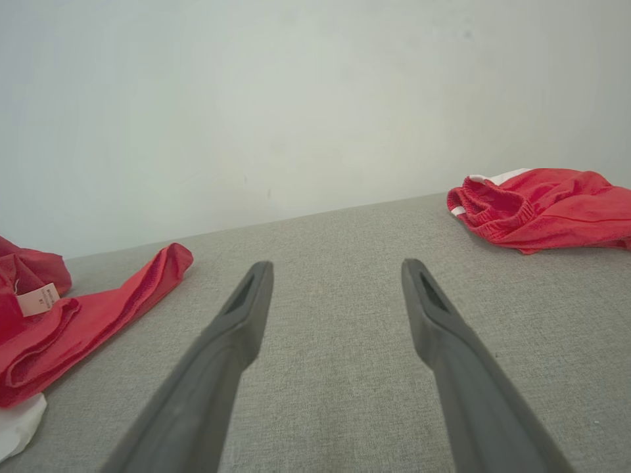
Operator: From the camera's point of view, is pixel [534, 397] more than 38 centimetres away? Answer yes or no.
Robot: No
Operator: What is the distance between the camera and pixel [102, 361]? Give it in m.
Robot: 0.274 metres
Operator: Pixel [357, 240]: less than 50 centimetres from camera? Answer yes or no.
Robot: Yes
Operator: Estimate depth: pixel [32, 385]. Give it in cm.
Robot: 25.4 centimetres
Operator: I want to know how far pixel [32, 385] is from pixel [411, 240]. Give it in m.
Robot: 0.354 metres
